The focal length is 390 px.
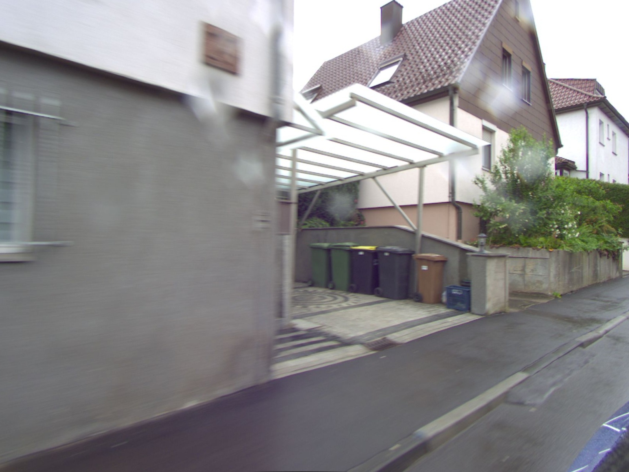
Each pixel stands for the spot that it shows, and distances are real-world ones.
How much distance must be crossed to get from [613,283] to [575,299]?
3.47 metres

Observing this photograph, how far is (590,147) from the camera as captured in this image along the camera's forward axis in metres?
21.2

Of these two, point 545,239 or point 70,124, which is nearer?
point 70,124

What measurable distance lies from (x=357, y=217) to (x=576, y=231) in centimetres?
589

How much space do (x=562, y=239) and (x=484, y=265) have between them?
4106mm

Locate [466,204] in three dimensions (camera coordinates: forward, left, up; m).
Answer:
(11.00, -4.23, 0.85)

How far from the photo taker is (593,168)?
21.1 m

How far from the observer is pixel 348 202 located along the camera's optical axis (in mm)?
12231

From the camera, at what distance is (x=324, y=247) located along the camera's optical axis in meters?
9.60

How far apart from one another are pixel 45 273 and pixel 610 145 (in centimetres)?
2758

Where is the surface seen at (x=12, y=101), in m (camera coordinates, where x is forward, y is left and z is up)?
(2.27, 1.81, 0.77)

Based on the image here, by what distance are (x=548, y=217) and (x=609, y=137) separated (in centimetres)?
1656

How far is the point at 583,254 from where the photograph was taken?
34.0 ft

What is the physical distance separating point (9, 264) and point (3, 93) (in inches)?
38.0

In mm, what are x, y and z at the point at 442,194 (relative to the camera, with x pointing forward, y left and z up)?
(10873, -3510, 1099)

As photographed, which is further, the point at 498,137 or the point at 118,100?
the point at 498,137

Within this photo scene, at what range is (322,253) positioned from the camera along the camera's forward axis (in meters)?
9.67

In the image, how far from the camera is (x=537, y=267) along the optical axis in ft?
31.5

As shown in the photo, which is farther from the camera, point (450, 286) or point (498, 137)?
point (498, 137)

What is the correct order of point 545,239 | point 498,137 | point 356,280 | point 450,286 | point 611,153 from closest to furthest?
point 450,286 → point 356,280 → point 545,239 → point 498,137 → point 611,153

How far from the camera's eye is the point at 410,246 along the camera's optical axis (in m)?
8.45

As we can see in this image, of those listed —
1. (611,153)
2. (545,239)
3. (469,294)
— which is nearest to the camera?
(469,294)

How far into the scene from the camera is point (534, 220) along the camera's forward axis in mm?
10076
